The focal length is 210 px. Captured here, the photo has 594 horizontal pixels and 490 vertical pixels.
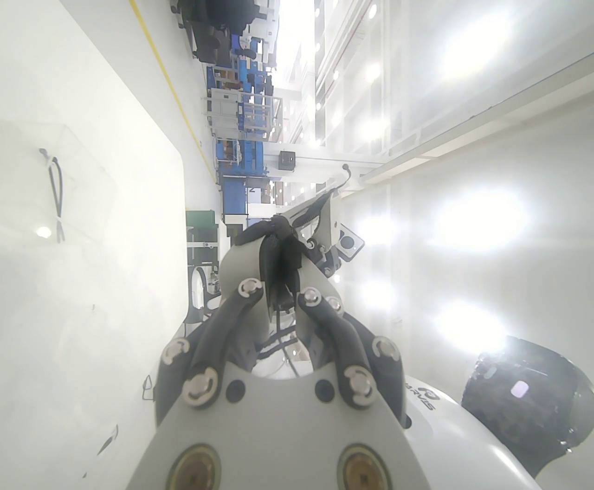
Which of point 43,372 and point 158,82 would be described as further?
point 158,82

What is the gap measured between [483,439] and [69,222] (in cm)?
68.8

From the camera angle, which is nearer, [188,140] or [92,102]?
[92,102]

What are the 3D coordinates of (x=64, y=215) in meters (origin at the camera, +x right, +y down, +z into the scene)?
(-0.271, -0.035, 0.253)

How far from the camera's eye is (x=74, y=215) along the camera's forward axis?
0.889ft

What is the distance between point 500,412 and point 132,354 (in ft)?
2.382

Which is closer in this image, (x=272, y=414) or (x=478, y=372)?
(x=272, y=414)

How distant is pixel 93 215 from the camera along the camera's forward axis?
303mm

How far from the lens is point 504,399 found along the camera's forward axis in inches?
16.61

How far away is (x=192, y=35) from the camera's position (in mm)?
3031

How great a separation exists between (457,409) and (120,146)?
30.62 inches

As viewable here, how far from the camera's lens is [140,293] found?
0.430 meters

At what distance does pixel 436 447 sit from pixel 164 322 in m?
0.604

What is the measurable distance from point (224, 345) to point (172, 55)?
3.618 metres

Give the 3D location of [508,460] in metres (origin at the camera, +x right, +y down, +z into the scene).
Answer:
(0.346, 0.336, 0.321)

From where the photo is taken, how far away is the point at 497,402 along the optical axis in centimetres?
42.5

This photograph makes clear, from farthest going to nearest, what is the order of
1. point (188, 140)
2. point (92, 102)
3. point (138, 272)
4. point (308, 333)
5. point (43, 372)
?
point (188, 140)
point (138, 272)
point (92, 102)
point (43, 372)
point (308, 333)

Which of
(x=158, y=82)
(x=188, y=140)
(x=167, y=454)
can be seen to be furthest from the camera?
(x=188, y=140)

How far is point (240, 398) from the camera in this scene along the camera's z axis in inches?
2.40

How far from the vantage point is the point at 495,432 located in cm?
40.4

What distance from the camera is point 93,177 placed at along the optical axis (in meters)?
0.308

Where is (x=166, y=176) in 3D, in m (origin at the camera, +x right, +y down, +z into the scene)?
(-0.343, -0.194, 0.596)

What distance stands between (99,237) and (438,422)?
24.16 inches
